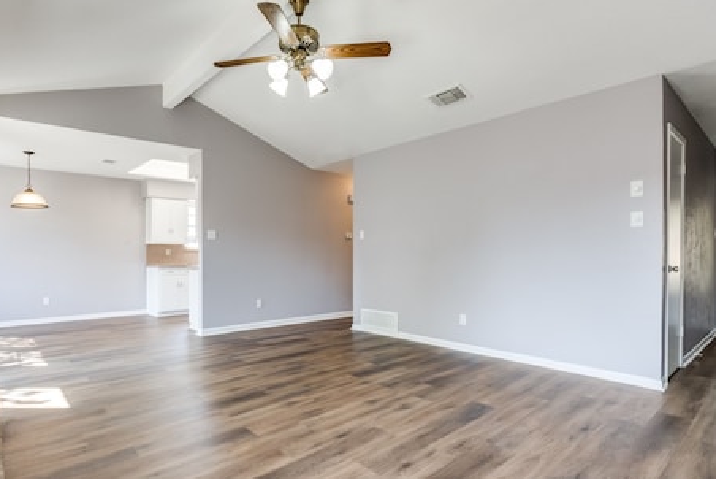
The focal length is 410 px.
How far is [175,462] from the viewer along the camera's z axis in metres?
2.00

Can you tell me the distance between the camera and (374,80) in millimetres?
4141

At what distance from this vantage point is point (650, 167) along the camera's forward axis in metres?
3.49

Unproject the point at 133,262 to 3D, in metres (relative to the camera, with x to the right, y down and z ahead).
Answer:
(-3.98, 0.41, 6.97)

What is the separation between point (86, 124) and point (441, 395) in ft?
14.5

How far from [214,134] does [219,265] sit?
5.65 feet

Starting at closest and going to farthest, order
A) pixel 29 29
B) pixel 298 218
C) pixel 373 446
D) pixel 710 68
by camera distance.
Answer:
1. pixel 373 446
2. pixel 29 29
3. pixel 710 68
4. pixel 298 218

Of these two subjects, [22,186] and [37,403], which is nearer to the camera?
[37,403]

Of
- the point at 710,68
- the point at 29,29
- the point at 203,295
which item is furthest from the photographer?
the point at 203,295

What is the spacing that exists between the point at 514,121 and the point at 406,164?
53.3 inches

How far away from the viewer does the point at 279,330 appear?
5564mm

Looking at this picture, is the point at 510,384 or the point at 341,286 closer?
the point at 510,384

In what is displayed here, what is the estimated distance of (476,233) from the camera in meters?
4.51

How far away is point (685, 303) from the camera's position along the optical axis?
4176mm

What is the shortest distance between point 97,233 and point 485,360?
6.27 meters

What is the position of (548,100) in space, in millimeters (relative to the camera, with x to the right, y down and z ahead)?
(1722, -1257, 3989)

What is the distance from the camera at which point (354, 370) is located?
3711 mm

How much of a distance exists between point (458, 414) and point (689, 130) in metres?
3.67

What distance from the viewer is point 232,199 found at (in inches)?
216

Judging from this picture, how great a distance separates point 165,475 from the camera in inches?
74.0

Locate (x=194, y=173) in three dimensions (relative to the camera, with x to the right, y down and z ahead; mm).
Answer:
(-2238, -880, 5456)

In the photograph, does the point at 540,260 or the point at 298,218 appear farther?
the point at 298,218

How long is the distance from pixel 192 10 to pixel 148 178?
4.48 meters
